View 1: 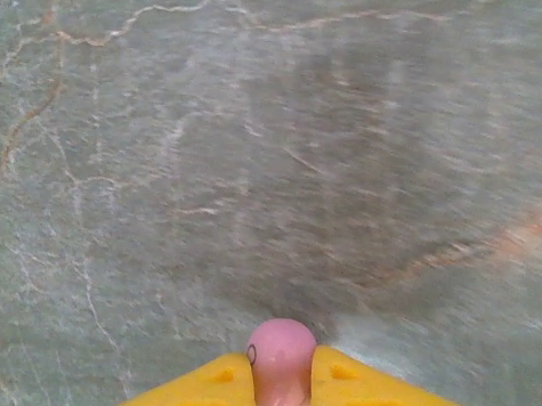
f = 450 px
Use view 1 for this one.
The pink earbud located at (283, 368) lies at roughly 3.4 inches from the camera.
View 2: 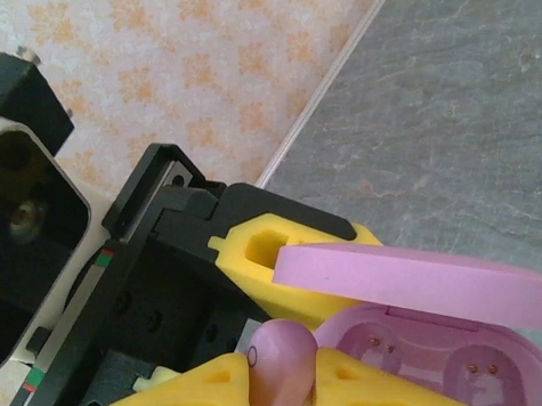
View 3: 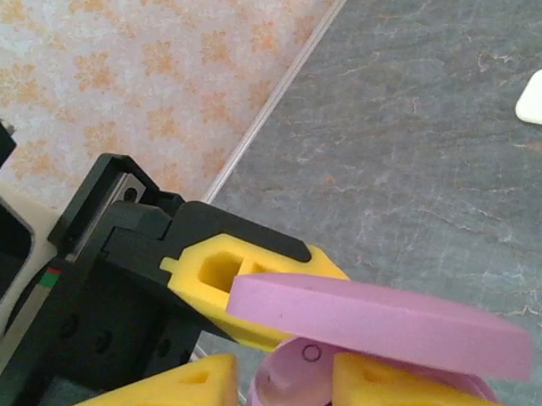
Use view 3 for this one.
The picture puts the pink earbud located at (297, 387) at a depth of 3.7 inches.
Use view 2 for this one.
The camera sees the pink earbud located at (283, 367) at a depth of 3.4 inches.
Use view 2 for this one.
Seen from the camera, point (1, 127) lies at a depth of 2.9 inches.
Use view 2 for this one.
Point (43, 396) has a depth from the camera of 4.3 inches.
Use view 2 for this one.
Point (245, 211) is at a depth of 4.9 inches.
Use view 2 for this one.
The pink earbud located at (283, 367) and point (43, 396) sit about 2.5 inches from each other.
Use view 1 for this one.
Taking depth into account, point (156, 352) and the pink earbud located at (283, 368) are 1.8 inches apart.
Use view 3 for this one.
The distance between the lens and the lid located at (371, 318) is 2.8 inches.
